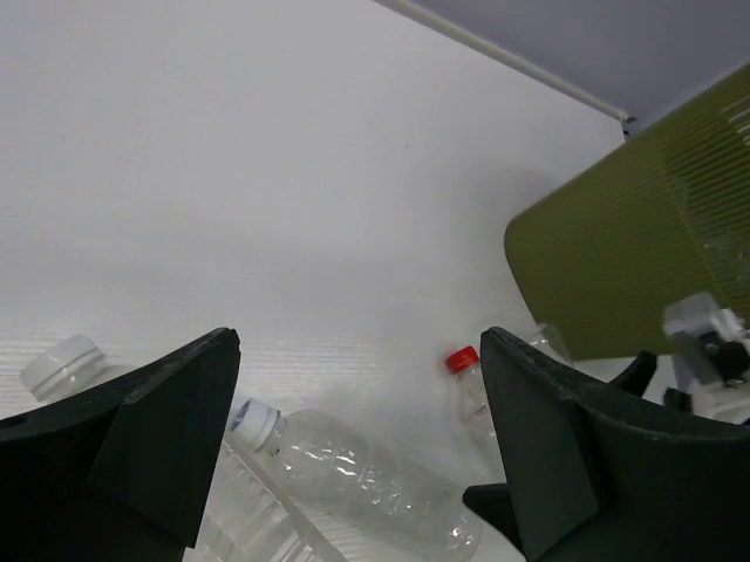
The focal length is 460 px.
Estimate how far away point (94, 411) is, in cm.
8.1
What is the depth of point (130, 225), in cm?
34.3
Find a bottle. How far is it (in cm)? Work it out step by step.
Pixel: (326, 465)
Opposite edges: (336, 516), (377, 442)
Apparent span = sqrt((377 - 336)**2 + (516 - 442)**2) = 85 px
Actual span ~ 6.7 cm
Depth = focal length * actual span / apparent span = 460 * 6.7 / 85 = 36.3 cm
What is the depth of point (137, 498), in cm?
8.9
